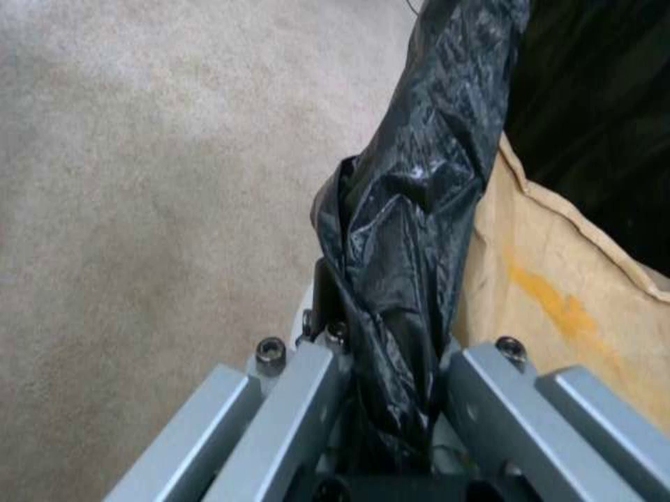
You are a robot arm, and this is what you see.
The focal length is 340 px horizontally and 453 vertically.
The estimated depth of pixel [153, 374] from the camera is 442 millimeters.
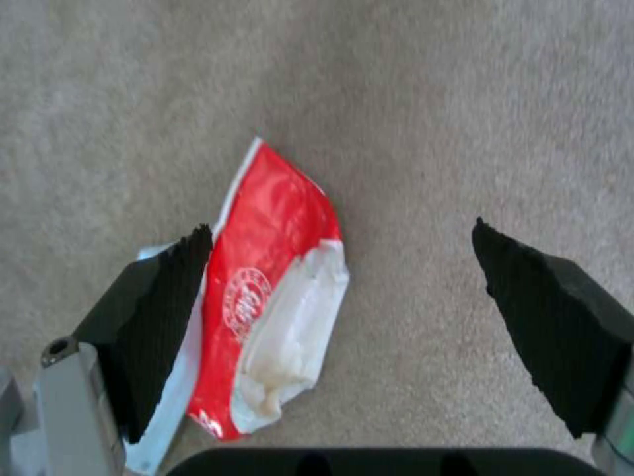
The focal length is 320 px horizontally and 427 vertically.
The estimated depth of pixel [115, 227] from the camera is 317 millimeters.
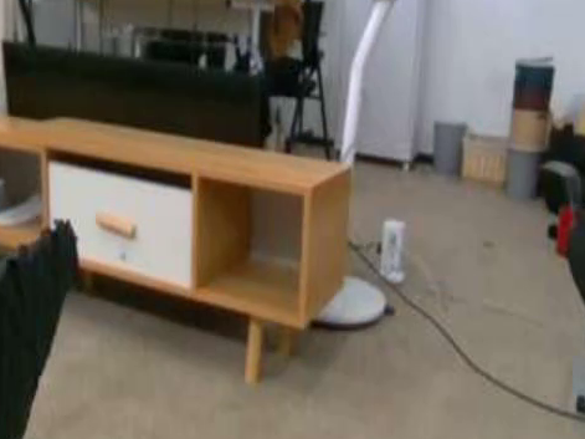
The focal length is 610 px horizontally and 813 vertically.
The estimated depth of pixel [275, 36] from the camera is 3337 millimeters.
